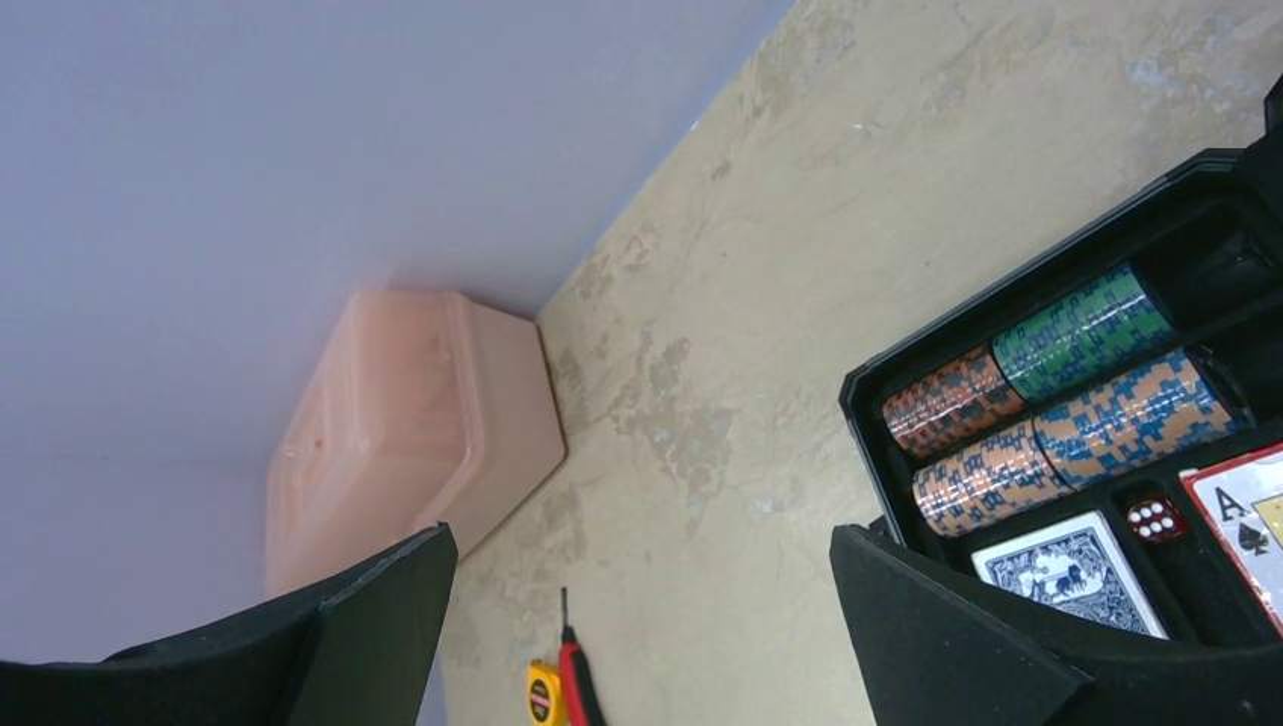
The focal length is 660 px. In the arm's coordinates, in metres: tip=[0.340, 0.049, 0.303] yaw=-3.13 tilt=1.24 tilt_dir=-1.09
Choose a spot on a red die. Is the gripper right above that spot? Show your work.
Red die: pixel (1156, 521)
Where the gripper would land: (1092, 536)
Error right in the image ≈ 0.026 m
Error up in the image ≈ 0.006 m
Image right, in the arm's axes = (cos(yaw), sin(yaw)) = (cos(-3.13), sin(-3.13)) = (-1.000, -0.012)
Image up, in the arm's axes = (-sin(yaw), cos(yaw)) = (0.012, -1.000)
Move = error right × image right + error up × image up = 0.026 × (-1.000, -0.012) + 0.006 × (0.012, -1.000) = (-0.026, -0.006) m
New position = tip + move = (0.340, 0.049) + (-0.026, -0.006) = (0.314, 0.043) m
Distance to move = √((-0.026)² + (-0.006)²) = 0.027 m
Lined up (within 0.02 m)? 0.027 ≥ 0.02, so no
